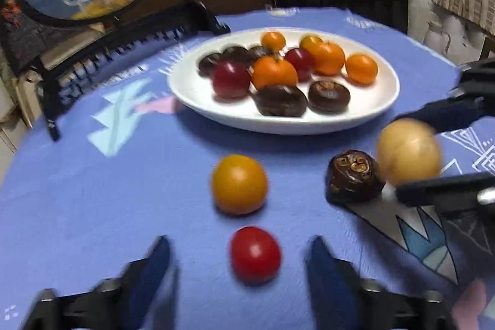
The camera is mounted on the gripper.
Prompt: To nest the yellow-orange tomato at pixel 239,184 onto the dark brown chestnut-like fruit at pixel 354,176, which horizontal direction must the yellow-orange tomato at pixel 239,184 move as the camera sees it: right or left?
A) right
B) left
Response: A

Prompt: To avoid crossing, the arm entering from the image's right edge should take which object, the dark brown chestnut-like fruit at pixel 354,176 or the yellow-orange tomato at pixel 239,184?
A) the dark brown chestnut-like fruit
B) the yellow-orange tomato
Response: A

Prompt: If the hand sits mid-frame, which side of it, right or left, has less room to spare because of the dark wooden stand at pixel 123,43?
A) right
B) left
Response: B

